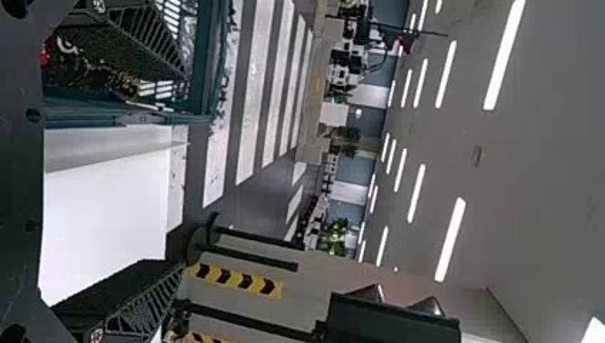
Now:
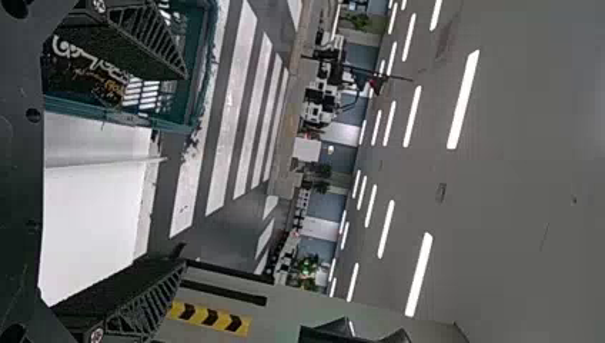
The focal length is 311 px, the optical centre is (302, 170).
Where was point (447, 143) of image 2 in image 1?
[484, 103]
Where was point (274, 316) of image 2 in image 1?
[306, 281]
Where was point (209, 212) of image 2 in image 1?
[238, 181]
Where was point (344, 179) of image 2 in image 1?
[373, 143]
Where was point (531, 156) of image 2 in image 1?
[582, 116]
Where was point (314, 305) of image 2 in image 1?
[344, 270]
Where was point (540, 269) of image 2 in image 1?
[584, 237]
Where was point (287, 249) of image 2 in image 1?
[317, 213]
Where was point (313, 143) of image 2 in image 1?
[340, 107]
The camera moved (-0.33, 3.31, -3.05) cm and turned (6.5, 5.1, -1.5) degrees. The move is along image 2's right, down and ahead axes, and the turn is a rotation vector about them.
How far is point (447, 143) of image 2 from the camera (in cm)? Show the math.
Same point in image 1: (484, 103)
Lens distortion: small
Corrected for the turn = (484, 103) rotated by (-6.5, -5.1, 1.5) degrees = (447, 146)
Disparity in y = 146 - 143 = 3 px, too small to triangulate
Depth by eye ~ 426.4 cm
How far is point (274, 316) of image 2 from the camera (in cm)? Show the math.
Same point in image 1: (306, 281)
Lens distortion: small
Corrected for the turn = (306, 281) rotated by (-6.5, -5.1, 1.5) degrees = (274, 323)
Disparity in y = 323 - 316 = 7 px, too small to triangulate
Depth by eye ~ 257.0 cm
